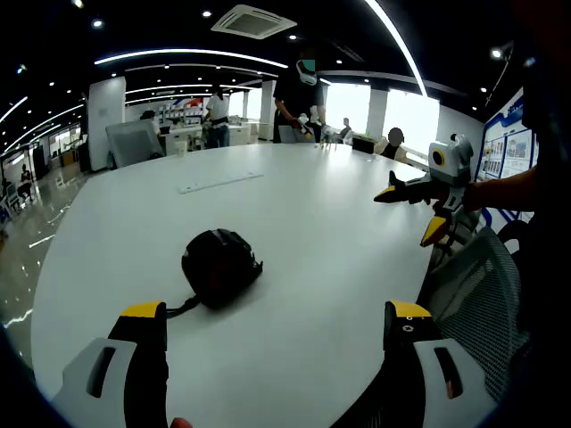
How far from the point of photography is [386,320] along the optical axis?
8.5 cm

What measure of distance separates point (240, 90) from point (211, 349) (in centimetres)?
722.3

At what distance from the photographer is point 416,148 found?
12.592 feet

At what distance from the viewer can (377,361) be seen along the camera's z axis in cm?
15.2

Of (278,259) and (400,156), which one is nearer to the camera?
(278,259)

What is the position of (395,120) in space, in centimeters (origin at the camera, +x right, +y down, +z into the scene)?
(309.8, -261.5, 396.7)

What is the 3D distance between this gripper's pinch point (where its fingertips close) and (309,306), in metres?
0.126

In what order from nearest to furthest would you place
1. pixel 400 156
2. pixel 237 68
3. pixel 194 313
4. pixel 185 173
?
pixel 194 313
pixel 185 173
pixel 400 156
pixel 237 68

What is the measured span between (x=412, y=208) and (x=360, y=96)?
18.055 feet

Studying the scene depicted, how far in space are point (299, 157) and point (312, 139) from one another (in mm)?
711

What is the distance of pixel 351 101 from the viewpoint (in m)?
4.618

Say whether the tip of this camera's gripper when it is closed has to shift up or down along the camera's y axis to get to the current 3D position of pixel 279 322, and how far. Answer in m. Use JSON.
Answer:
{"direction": "down", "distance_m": 0.068}

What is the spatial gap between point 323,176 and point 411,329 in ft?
2.337

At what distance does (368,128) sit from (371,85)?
138.0 cm

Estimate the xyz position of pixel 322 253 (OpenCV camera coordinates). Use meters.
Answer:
(0.071, 0.065, 0.320)

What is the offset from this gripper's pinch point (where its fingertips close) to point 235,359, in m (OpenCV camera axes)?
(-0.052, 0.091, 0.035)

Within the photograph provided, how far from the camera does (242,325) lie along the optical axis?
19.1cm

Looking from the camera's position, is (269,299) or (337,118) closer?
(269,299)

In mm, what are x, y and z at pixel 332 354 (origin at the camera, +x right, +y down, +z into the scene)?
(57, 156, 166)

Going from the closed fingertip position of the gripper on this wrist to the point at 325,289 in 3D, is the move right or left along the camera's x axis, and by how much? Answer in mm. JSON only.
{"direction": "right", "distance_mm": 58}

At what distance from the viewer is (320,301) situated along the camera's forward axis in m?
0.230

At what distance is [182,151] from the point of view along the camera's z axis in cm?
86.1

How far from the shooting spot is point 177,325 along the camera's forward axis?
0.171 meters

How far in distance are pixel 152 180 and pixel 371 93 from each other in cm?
572.8

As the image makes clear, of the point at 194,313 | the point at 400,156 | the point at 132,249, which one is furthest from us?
the point at 400,156

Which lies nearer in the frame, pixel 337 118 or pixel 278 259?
pixel 278 259

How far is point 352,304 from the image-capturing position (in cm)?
22.7
